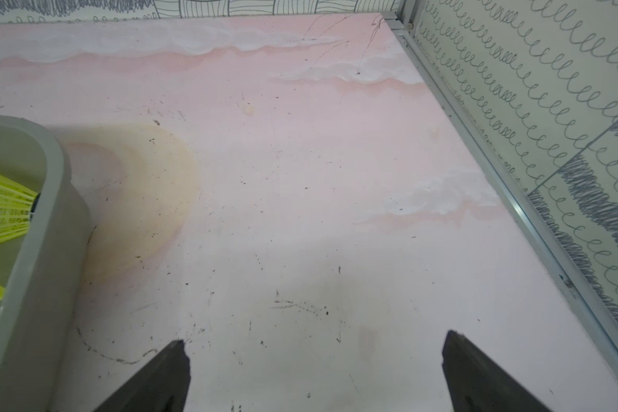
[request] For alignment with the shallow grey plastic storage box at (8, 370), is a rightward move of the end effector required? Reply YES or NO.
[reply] NO
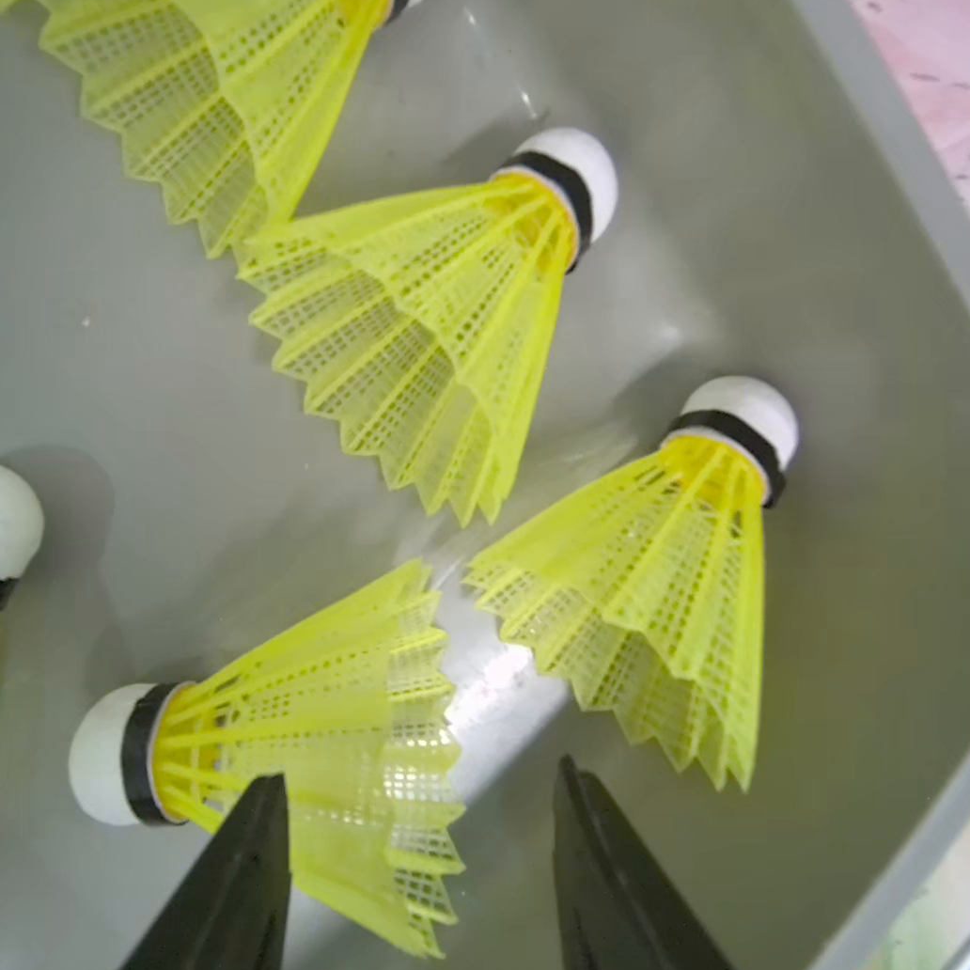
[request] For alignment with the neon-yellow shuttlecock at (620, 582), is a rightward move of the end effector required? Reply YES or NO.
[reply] YES
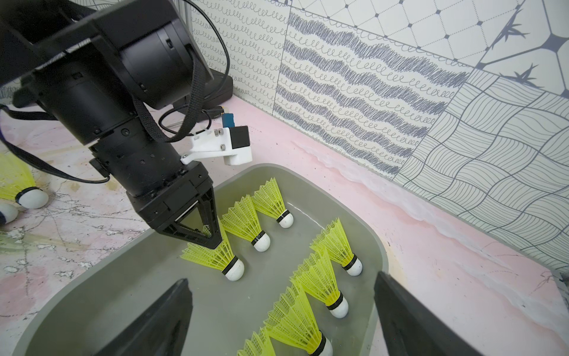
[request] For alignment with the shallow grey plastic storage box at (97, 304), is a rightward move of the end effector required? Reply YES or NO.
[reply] NO
